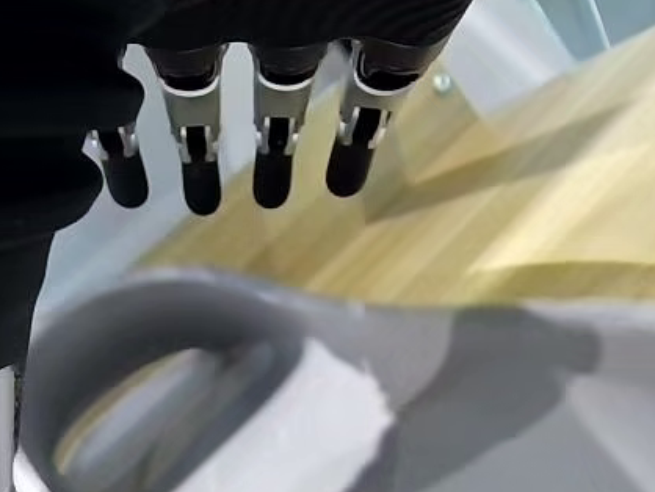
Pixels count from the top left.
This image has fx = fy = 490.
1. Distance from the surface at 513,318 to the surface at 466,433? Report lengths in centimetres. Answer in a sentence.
The Euclidean distance from the surface at 466,433 to the surface at 513,318 measures 4 centimetres.
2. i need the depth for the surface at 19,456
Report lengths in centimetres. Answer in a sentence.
The surface at 19,456 lies at roughly 15 centimetres from the camera.
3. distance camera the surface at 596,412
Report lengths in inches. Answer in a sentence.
The surface at 596,412 has a depth from the camera of 5 inches.
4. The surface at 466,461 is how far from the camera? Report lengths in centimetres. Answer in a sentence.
Relative to the camera, the surface at 466,461 sits at a depth of 13 centimetres.
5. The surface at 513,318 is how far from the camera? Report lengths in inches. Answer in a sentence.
The surface at 513,318 has a depth from the camera of 6 inches.
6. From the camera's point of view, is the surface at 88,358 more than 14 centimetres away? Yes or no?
Yes.
